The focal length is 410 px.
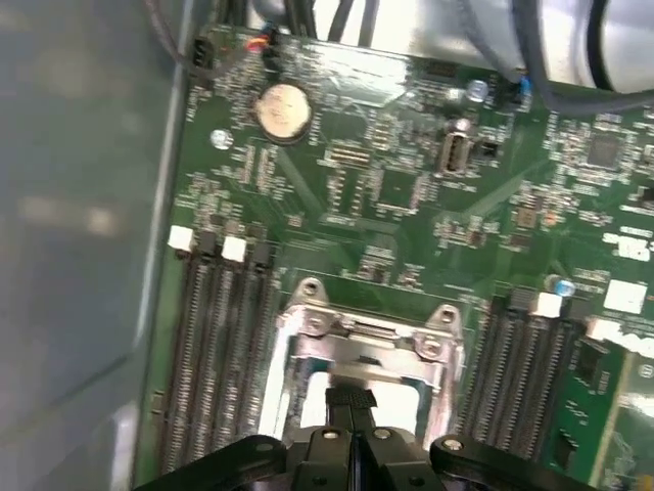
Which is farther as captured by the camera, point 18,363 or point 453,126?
point 453,126

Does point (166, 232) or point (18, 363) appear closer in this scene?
point (18, 363)

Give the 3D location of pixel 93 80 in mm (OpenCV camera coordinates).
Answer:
(-65, -47, 111)

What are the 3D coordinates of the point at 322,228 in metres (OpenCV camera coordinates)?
(-0.002, -0.009, 0.165)

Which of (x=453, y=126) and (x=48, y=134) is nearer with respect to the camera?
(x=48, y=134)

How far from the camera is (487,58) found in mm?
162

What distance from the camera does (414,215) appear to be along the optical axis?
0.16 meters

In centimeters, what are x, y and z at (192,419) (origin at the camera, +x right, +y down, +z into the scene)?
(-5.9, 7.4, 17.5)

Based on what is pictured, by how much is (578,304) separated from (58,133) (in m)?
0.17

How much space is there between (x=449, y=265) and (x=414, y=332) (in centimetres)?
3.1

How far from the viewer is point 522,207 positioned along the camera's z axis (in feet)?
0.52

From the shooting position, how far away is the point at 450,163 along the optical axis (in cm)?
15.0

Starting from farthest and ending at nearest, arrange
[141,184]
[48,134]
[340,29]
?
[340,29] > [141,184] > [48,134]

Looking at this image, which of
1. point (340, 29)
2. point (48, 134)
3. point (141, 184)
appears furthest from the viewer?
point (340, 29)

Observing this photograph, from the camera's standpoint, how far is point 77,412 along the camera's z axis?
0.444ft

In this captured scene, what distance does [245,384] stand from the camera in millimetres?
172

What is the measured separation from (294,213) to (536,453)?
5.52 inches

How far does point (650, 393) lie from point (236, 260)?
6.91 inches

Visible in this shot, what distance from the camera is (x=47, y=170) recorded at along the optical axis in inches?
3.99

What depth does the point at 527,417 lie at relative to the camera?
0.16m

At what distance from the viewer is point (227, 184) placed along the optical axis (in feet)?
0.54

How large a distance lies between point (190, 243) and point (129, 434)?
94 millimetres

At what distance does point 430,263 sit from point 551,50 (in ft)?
0.33
